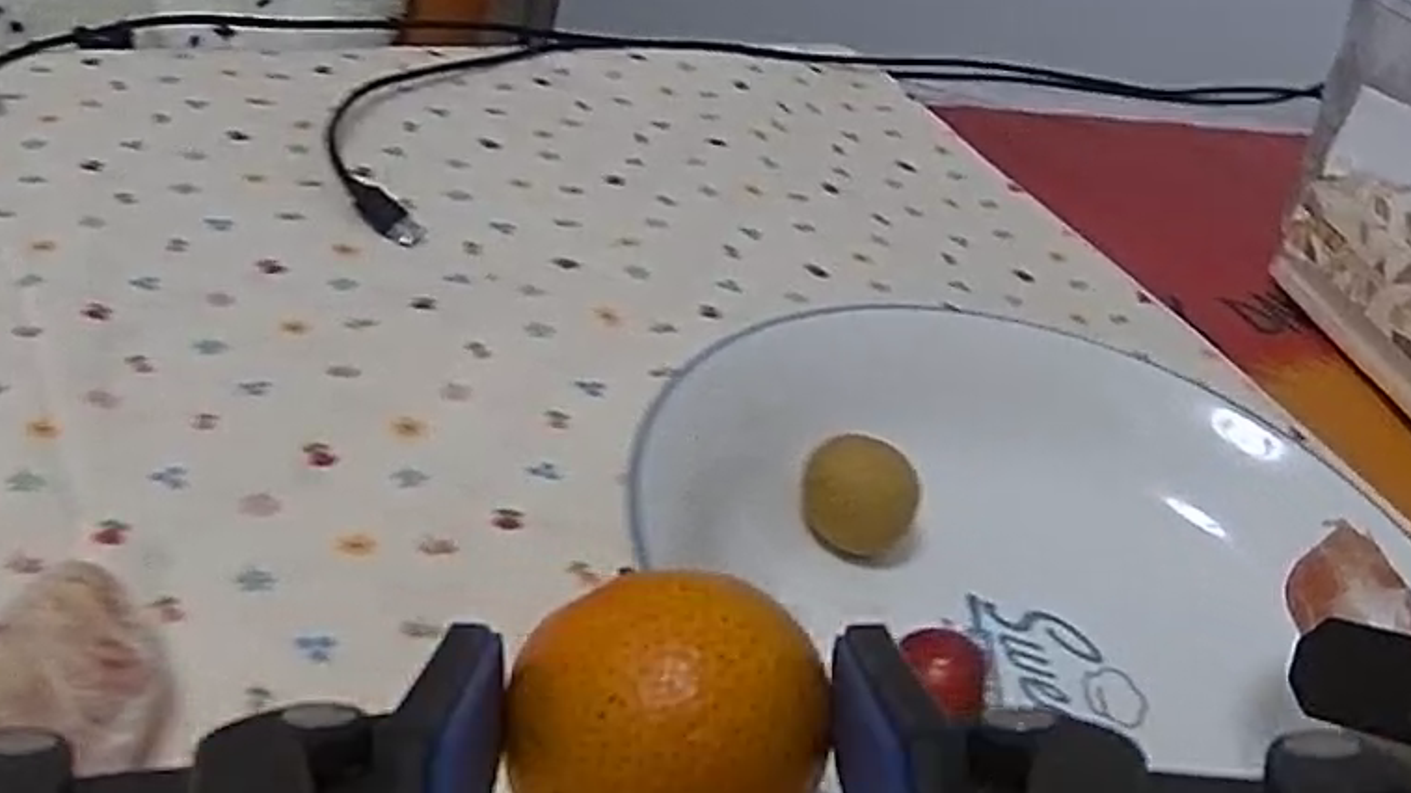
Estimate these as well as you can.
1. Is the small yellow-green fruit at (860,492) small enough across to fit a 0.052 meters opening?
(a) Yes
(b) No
(a) Yes
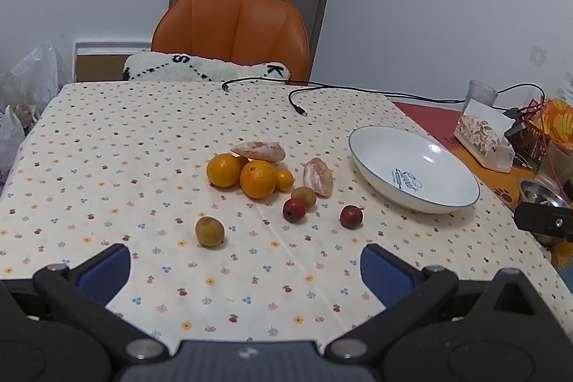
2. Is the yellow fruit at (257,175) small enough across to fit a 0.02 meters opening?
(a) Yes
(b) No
(b) No
